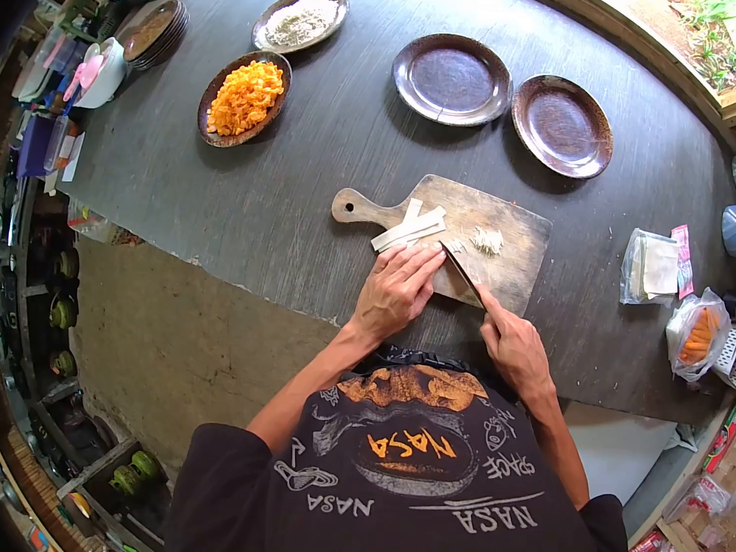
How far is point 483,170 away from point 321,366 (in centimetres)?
36.9

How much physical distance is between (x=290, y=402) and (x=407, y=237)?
0.28 metres

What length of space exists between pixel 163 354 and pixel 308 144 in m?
1.93

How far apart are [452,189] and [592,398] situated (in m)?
0.47

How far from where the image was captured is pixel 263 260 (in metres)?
0.47

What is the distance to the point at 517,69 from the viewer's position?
389mm

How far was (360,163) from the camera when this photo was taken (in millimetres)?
436

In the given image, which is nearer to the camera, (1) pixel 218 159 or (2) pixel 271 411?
(2) pixel 271 411

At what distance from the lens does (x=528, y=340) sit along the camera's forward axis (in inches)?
13.70

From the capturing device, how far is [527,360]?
0.34 meters

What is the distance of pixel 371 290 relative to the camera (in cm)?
39.9

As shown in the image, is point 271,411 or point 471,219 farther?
point 471,219

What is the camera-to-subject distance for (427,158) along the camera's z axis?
424mm

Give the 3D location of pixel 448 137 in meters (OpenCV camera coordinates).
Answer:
(0.118, -0.214, 0.416)

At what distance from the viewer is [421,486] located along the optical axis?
17.9 cm

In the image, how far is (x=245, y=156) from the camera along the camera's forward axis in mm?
457

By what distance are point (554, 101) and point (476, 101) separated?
14.6 cm

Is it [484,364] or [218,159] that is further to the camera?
[218,159]

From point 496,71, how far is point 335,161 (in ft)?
1.00

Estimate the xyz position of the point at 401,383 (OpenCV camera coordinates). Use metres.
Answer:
(0.038, 0.125, 0.334)

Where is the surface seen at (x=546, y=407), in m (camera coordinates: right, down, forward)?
(0.234, 0.176, 0.324)
